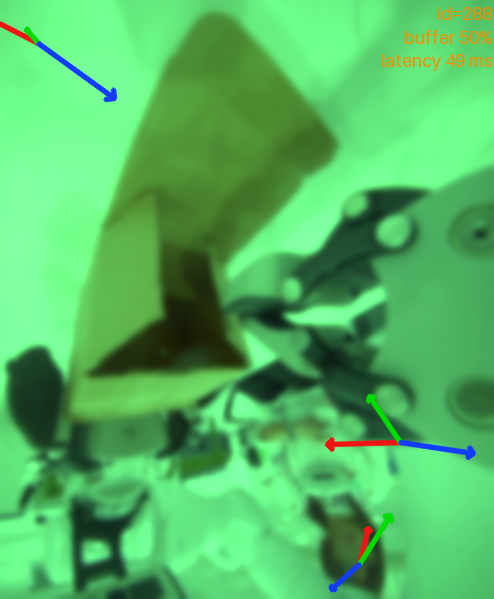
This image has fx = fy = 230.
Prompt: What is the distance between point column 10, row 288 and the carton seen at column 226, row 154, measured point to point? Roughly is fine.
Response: Roughly 150 millimeters in a straight line.

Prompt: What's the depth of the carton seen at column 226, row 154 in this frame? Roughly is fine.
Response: Approximately 99 millimeters.

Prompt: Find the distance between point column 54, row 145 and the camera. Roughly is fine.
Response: It's roughly 78 millimeters from the lens.

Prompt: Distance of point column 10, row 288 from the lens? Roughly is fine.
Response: The camera is 131 millimeters from point column 10, row 288.

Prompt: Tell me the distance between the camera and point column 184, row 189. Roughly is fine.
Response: The camera is 108 millimeters from point column 184, row 189.

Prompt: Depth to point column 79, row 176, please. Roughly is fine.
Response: I'd say 91 millimeters.

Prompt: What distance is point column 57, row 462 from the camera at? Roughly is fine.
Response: Estimated at 112 millimeters.

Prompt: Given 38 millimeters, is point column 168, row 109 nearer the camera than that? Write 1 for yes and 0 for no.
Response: 0

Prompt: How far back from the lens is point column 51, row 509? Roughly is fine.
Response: Somewhere near 160 millimeters.

